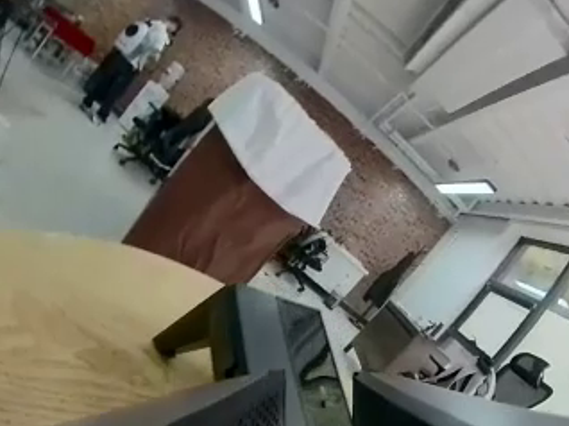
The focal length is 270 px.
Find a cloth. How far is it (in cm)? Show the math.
Pixel: (288, 156)
Endpoints: (228, 89), (329, 200)
Size in the image = sqrt((329 - 228)**2 + (200 - 89)**2) = 150 px
Physical size ~ 42.7 cm
Distance from the camera = focal length * physical size / size in the image = 270 * 42.7 / 150 = 76.9 cm
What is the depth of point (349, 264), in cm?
412.6
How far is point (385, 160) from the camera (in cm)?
433.9
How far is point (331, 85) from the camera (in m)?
4.09
